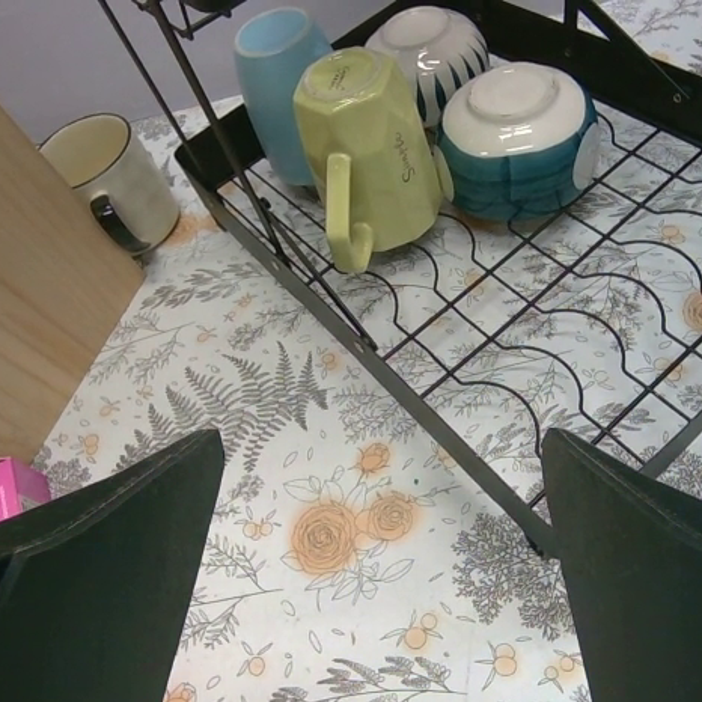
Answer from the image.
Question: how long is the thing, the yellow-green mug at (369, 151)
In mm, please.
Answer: 127 millimeters

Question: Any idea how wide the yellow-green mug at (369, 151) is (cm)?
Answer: 7.6 centimeters

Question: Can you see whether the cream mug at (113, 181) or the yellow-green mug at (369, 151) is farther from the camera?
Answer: the cream mug

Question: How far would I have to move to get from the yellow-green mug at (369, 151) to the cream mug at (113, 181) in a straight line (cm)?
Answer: 21.9 centimeters

